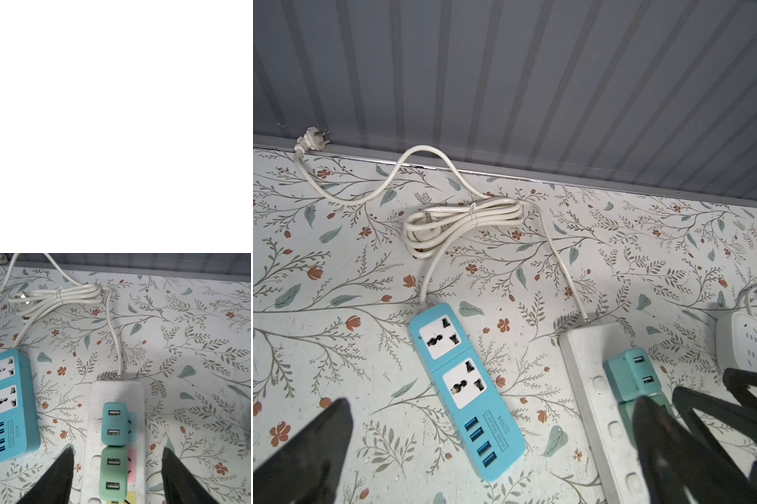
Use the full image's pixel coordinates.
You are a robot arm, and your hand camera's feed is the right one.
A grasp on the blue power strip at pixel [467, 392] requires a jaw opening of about 5.0 cm.
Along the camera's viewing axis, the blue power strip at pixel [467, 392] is 27.6 cm out.
